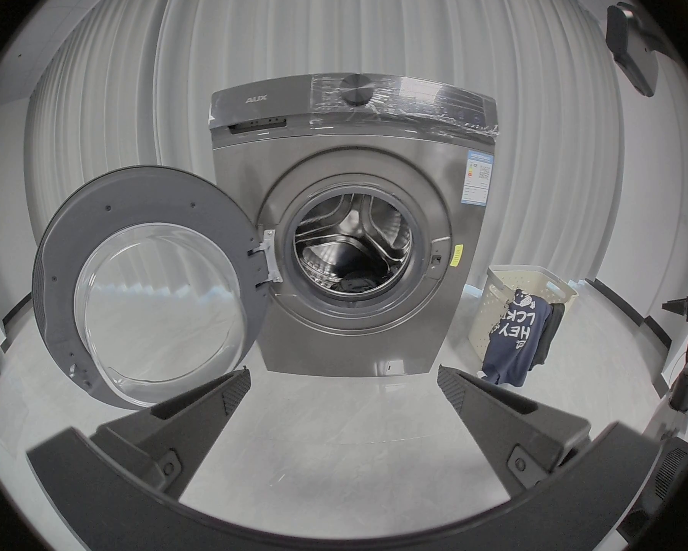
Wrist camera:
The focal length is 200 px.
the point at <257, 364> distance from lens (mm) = 693
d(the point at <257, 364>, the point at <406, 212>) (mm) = 726
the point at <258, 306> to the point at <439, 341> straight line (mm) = 528
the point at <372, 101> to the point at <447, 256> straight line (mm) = 358
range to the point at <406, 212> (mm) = 383
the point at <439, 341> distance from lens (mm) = 568
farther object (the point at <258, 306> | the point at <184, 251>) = point at <258, 306>
